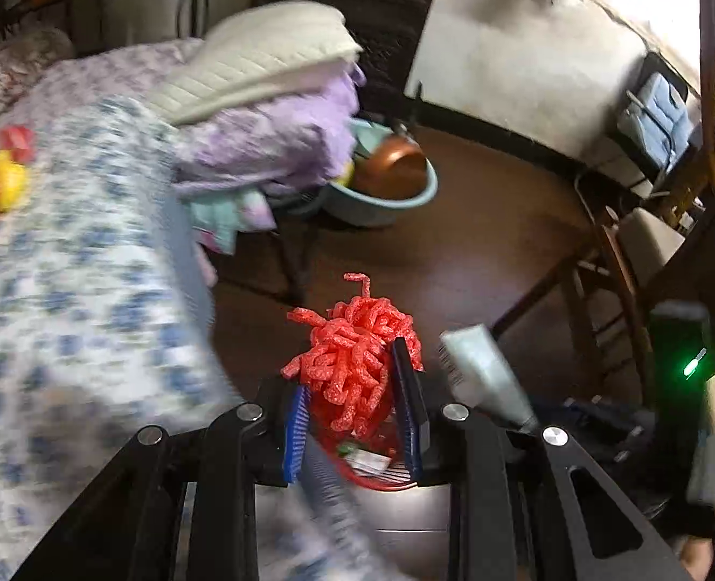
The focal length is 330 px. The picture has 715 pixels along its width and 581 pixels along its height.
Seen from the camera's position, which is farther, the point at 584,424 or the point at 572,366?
the point at 572,366

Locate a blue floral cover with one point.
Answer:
(57,298)

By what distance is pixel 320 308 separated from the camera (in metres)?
0.754

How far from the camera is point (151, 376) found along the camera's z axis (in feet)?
0.432

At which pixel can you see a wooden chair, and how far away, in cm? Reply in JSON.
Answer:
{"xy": [617, 255], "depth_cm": 44.0}

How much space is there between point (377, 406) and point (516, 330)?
2.783 ft

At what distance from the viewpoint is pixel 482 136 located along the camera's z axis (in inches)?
53.32

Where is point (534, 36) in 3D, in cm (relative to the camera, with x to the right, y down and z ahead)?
(74.2, -102.3, 91.8)

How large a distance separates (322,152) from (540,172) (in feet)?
4.765

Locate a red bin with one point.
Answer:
(380, 479)

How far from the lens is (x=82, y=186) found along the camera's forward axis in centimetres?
17.9

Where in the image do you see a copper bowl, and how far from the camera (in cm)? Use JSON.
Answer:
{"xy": [391, 180], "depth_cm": 80.7}

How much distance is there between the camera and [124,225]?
0.565ft

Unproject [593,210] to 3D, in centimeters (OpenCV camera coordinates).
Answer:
(117.2, -37.2, 130.6)

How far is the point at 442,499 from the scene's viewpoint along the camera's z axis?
1.847ft

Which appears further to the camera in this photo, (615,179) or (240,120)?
(615,179)

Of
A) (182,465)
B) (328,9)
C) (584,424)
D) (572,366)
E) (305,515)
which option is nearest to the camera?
(182,465)

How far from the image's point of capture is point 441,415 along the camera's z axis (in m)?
0.081

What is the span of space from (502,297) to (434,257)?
0.758 ft

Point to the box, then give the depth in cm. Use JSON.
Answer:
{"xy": [483, 368], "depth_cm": 22.6}

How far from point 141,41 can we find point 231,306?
129.4 centimetres

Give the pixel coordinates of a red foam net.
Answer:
[353,352]

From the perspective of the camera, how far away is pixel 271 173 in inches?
16.77
